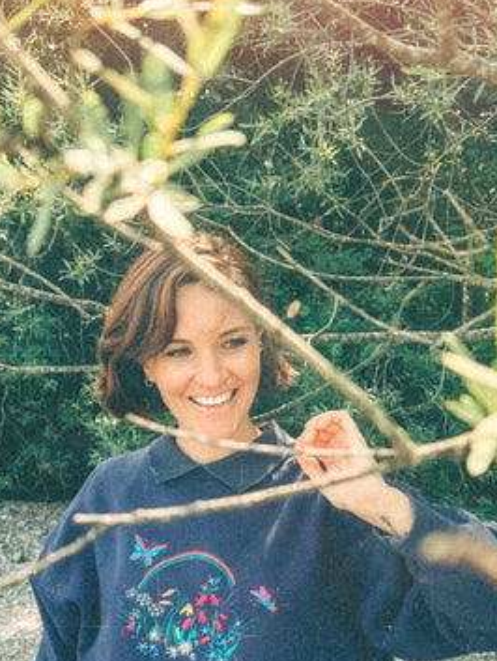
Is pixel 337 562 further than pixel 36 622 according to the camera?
No

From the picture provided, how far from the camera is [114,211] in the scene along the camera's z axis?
43cm

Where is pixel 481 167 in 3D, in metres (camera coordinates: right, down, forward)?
(0.91, -0.63, 3.56)

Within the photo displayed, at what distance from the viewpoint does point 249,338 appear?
1473 mm

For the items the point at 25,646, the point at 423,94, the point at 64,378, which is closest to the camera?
the point at 423,94

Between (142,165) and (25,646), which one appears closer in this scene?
(142,165)

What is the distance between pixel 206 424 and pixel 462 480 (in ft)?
9.44

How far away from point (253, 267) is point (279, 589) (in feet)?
1.95

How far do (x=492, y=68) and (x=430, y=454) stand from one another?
0.39 m

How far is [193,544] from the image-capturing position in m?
1.42

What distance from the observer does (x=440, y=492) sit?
4.07m

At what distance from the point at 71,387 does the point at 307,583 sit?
13.4 ft

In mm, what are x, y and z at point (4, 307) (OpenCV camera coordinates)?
(-1383, -130, 5043)

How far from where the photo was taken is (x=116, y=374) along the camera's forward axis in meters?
1.71

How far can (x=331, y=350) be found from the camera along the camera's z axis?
408 centimetres

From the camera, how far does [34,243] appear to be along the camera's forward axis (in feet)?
1.67

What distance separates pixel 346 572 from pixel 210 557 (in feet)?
0.72

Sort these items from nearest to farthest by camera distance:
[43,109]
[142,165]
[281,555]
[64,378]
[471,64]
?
[142,165] → [43,109] → [471,64] → [281,555] → [64,378]

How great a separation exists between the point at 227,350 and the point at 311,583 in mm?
398

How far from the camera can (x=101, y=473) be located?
1612 millimetres

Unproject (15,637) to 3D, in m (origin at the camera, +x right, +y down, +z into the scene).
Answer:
(-1.16, 1.53, 4.30)

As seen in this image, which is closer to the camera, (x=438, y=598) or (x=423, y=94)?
(x=438, y=598)

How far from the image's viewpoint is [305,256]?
13.8 feet
